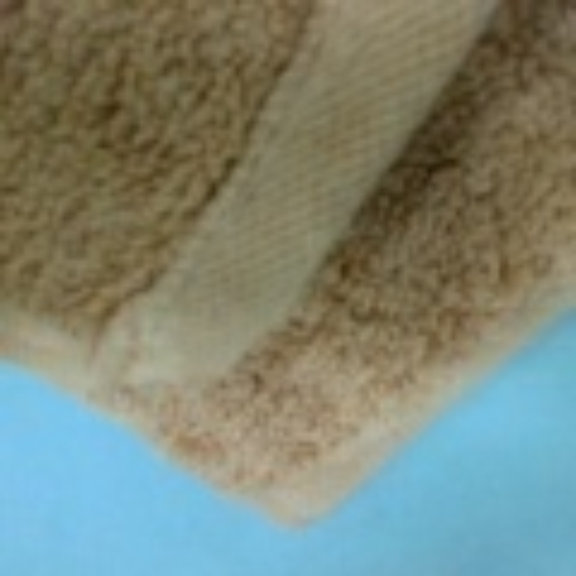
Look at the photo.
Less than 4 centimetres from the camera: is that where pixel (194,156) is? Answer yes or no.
no
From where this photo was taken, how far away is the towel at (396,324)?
It's roughly 9.6 centimetres from the lens.
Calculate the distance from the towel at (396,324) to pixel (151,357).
Just about 3.2 centimetres.
